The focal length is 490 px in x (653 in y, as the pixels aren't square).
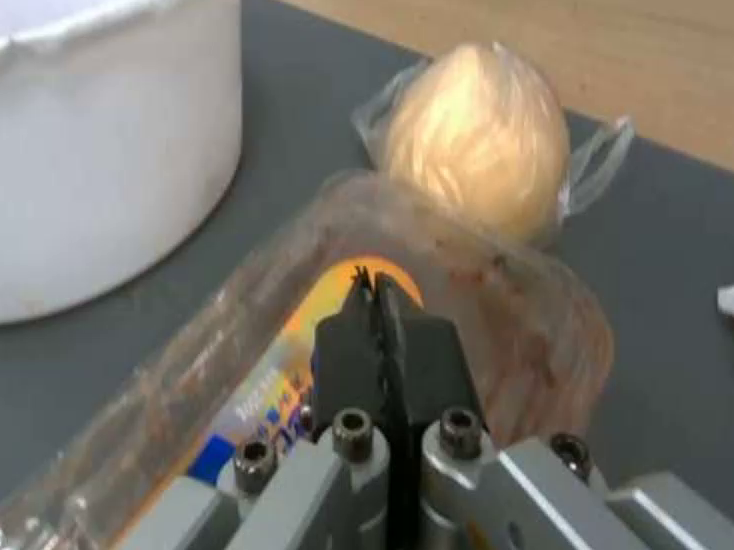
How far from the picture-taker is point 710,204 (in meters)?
0.240

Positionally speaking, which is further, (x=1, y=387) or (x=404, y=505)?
(x=1, y=387)

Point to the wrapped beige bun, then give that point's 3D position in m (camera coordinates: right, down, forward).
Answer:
(477, 142), at (0.042, -0.038, 0.192)

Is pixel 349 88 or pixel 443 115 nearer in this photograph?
pixel 443 115

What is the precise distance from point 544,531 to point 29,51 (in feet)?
0.558

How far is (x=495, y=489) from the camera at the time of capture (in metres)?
0.078

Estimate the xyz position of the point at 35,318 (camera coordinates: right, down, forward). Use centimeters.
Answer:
(-15.1, 1.5, 21.2)

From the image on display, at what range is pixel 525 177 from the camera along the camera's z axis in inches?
7.62

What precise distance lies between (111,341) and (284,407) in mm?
114

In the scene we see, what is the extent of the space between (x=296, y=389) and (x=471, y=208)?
0.094 metres

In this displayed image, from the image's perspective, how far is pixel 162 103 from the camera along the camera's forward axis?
7.63 inches

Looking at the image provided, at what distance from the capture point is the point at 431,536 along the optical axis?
90 mm

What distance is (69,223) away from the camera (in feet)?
0.615

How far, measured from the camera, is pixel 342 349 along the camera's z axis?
0.372ft

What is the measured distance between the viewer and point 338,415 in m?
0.092

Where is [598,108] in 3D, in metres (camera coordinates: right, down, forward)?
(0.138, -0.075, 0.308)

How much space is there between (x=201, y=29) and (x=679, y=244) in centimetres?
21.6

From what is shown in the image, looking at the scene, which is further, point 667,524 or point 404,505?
point 404,505
